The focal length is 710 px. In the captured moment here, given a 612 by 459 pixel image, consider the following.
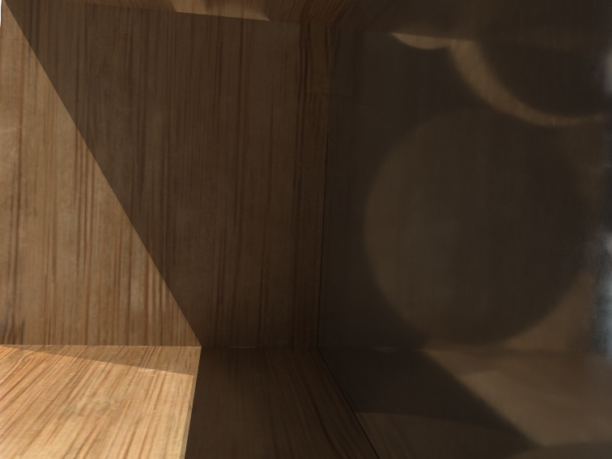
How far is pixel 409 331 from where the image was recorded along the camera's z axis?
0.33m

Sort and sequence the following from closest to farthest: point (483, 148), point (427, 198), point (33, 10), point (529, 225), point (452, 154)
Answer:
1. point (529, 225)
2. point (483, 148)
3. point (452, 154)
4. point (427, 198)
5. point (33, 10)

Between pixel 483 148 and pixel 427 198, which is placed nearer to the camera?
pixel 483 148

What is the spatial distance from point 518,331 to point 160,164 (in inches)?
17.9

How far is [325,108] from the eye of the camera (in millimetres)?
624

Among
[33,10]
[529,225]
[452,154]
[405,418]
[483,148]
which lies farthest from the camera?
[33,10]

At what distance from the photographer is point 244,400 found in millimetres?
474

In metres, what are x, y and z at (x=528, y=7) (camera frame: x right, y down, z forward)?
(0.07, -0.07, 0.21)

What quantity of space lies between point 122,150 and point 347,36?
21 cm

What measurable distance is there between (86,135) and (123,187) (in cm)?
5

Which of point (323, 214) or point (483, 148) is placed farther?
point (323, 214)

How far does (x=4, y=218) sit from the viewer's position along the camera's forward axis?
0.60 m

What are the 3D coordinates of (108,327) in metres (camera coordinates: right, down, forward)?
(-0.17, 0.08, 0.62)

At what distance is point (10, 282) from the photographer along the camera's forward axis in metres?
0.61

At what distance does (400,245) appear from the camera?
35 cm

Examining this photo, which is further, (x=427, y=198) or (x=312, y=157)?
(x=312, y=157)

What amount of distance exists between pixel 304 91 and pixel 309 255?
0.14 m

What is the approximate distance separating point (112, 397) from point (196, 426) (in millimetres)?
79

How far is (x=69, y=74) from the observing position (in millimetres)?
600

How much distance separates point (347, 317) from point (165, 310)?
197 millimetres

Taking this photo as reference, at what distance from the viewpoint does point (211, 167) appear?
24.3 inches

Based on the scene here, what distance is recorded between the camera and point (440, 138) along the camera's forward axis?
11.4 inches

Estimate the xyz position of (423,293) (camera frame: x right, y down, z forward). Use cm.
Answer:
(5, 3, 31)
